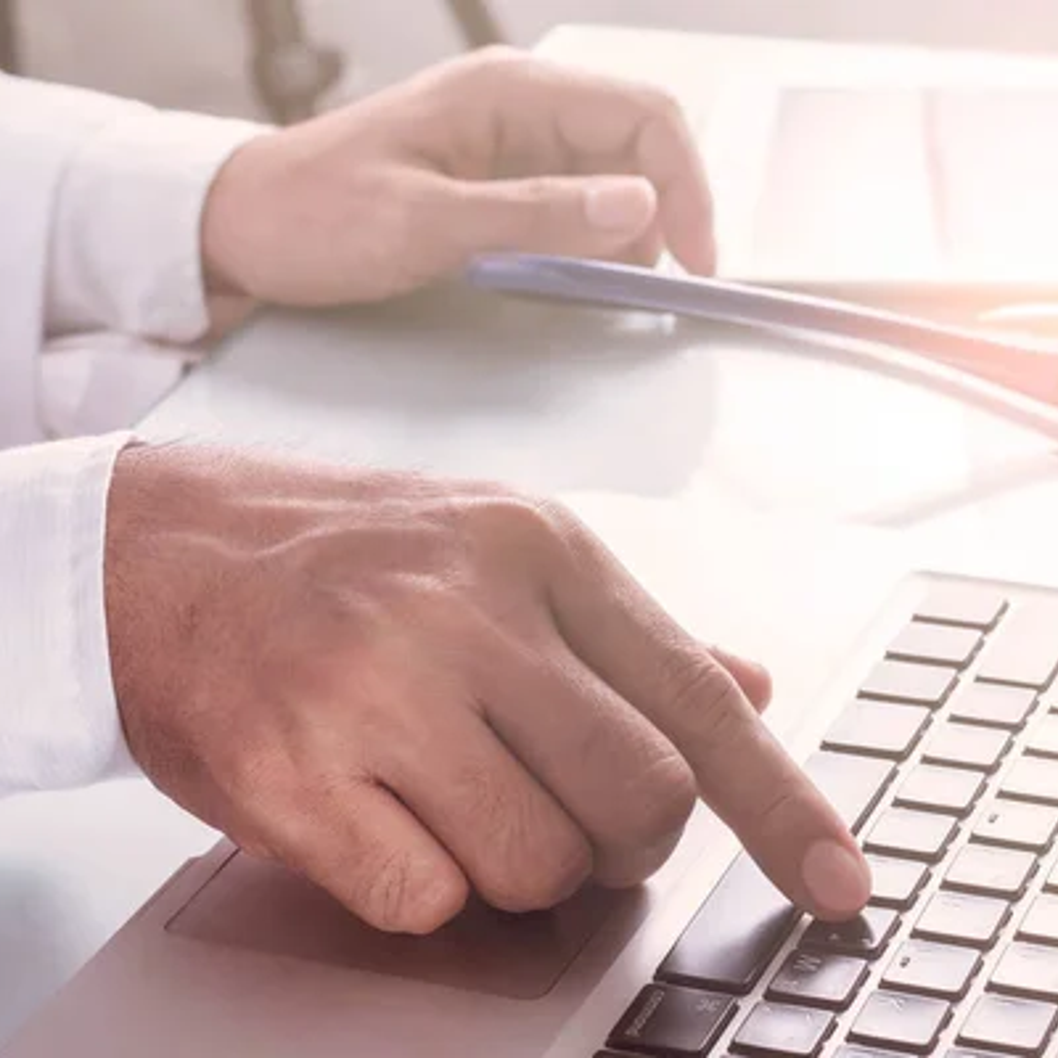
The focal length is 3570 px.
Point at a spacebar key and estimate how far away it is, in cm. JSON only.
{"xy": [757, 900], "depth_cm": 76.7}
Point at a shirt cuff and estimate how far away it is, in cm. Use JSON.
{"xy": [138, 226], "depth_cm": 115.3}
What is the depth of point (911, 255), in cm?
112.0
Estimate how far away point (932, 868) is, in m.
0.773
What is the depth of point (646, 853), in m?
0.774
